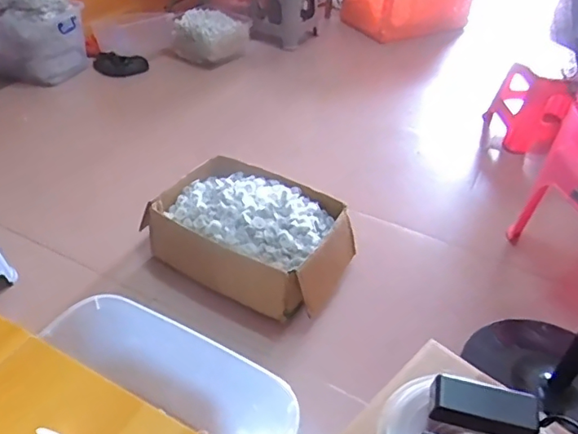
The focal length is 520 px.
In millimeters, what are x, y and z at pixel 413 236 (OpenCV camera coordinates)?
(332, 52, 1419)

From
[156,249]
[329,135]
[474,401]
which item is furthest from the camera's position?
[329,135]

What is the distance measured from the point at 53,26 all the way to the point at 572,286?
5.964 feet

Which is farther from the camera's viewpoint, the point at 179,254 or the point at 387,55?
the point at 387,55

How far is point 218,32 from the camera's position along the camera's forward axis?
203.1 cm

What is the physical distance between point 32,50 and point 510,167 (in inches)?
67.66

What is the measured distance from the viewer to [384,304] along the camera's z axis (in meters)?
1.319

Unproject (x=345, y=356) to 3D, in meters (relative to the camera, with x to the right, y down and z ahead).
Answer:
(0.128, 0.319, 1.202)

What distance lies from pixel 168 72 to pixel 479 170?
1253 millimetres

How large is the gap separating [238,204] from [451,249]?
1.950 feet

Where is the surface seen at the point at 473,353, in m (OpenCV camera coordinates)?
(0.451, 0.336, 1.314)

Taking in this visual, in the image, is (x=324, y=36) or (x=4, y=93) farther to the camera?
(x=324, y=36)

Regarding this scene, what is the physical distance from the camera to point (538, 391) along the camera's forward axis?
105.2 centimetres

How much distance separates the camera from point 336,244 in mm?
1256

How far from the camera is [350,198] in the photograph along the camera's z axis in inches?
82.44

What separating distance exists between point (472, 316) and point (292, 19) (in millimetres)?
1439

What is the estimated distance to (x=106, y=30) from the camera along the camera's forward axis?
2.065 m

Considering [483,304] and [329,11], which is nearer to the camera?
[483,304]

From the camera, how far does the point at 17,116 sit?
198.2 cm

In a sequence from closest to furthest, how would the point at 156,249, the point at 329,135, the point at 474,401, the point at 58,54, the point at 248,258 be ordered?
the point at 474,401, the point at 248,258, the point at 156,249, the point at 58,54, the point at 329,135

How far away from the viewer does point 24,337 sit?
1.900 feet

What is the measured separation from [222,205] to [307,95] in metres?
1.151

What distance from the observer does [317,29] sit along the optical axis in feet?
7.572
